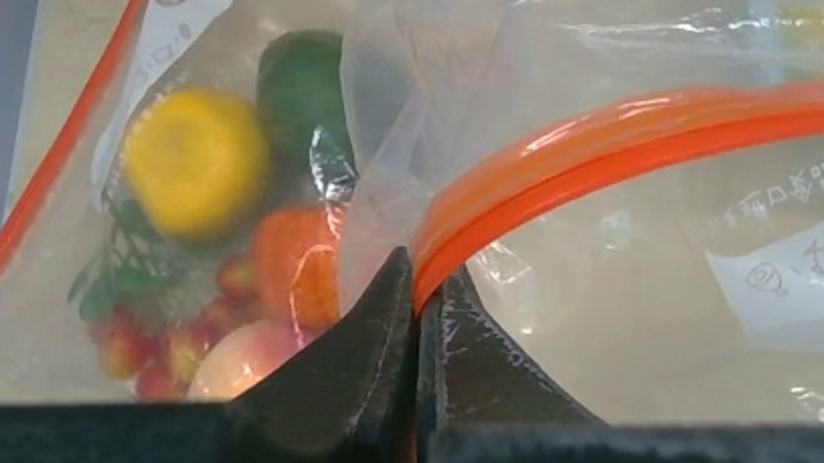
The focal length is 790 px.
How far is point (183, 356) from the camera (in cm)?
36.7
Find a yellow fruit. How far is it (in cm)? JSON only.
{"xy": [197, 156], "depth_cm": 36.3}
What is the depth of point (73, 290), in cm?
42.5
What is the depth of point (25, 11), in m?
0.480
